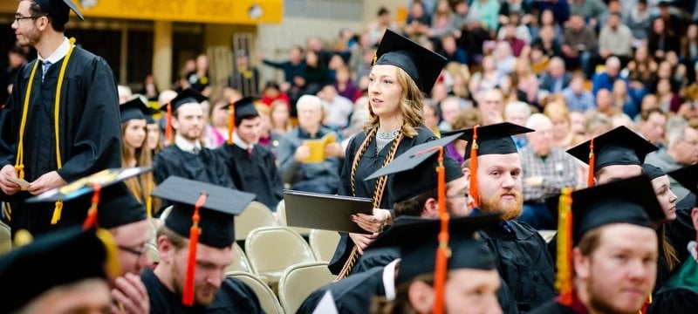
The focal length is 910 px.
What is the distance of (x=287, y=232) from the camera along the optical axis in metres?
6.44

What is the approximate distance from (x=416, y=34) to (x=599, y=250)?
1338 cm

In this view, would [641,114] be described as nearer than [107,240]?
No

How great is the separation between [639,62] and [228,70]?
7529 millimetres

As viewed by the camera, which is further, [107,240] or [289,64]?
[289,64]

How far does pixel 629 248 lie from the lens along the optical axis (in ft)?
10.7

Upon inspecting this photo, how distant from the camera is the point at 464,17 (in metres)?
17.1

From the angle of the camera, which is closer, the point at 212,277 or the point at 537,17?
the point at 212,277

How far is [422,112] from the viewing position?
4.94 meters

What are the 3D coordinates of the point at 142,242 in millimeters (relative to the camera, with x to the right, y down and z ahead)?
(-777, 323, 3422)

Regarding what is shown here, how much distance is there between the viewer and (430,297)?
3.12 metres

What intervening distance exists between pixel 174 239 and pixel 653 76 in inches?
516

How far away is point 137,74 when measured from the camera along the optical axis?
56.2 feet

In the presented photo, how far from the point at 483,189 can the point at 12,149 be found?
8.43ft

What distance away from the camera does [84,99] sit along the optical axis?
479cm

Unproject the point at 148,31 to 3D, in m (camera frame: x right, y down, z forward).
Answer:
(-3.81, -2.38, 17.28)

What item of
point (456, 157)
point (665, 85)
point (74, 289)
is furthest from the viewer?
point (665, 85)

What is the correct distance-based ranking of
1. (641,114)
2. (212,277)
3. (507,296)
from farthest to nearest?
(641,114) > (507,296) > (212,277)

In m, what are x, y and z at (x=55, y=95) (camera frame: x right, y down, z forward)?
(-1.54, -0.32, 4.77)

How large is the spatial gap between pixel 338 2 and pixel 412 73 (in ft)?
47.4

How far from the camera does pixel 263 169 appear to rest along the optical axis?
895 cm

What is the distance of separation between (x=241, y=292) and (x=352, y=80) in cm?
1123

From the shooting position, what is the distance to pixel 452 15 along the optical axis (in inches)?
669
